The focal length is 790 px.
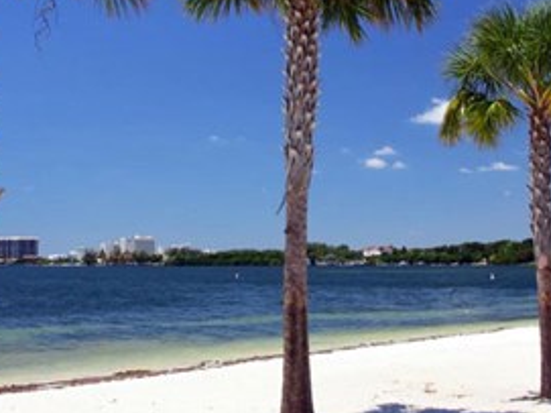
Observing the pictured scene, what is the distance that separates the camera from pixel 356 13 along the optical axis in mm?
13826

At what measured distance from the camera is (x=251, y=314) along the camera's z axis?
54.6 metres

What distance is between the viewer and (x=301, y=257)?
1257 cm

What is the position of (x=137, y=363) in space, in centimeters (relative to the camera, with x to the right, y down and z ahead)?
(-456, 521, 2699)

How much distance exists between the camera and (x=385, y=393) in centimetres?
1701

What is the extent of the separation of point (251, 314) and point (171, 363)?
91.5 feet

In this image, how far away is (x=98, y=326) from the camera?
142ft

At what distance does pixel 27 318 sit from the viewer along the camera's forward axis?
49.1 metres

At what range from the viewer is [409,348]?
2785 centimetres

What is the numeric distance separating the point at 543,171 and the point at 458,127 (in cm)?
216

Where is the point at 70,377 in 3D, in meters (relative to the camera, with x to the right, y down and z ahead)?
(-5.80, 4.85, 23.17)

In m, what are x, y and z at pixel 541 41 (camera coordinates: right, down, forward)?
(4.84, -2.99, 14.07)

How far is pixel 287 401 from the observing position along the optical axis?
42.1 ft

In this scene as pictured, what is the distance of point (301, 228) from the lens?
12586 mm
